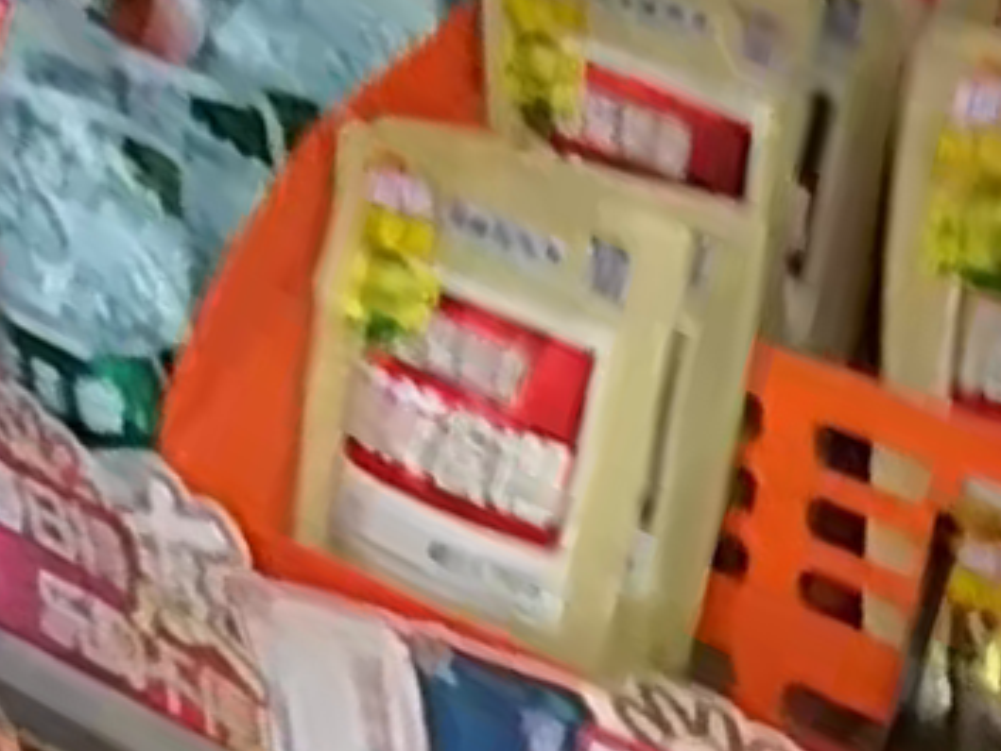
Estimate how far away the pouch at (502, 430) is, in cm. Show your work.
Opposite edges: (572, 157), (491, 630)
True size: about 15.3 cm
Apparent size = sqrt((572 - 491)^2 + (630 - 157)^2) = 480 px
Focal length: about 2020 px
Distance = focal length * true size / apparent size = 2020 * 15.3 / 480 = 64.4 cm
